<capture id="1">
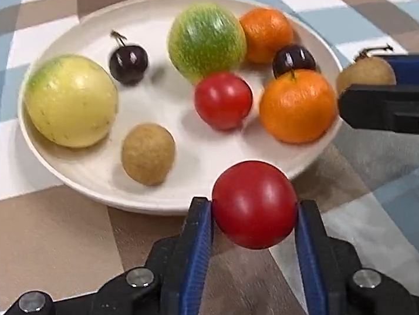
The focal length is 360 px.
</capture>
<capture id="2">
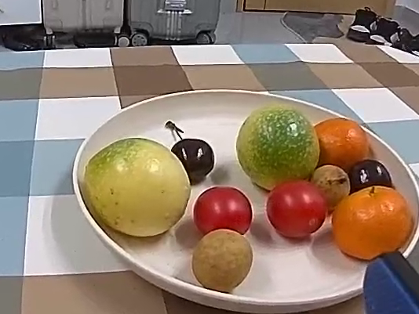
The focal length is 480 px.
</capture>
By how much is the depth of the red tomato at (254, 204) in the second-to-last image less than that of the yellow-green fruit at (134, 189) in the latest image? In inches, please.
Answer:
4.3 inches
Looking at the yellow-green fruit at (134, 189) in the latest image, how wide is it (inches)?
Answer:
About 1.9 inches
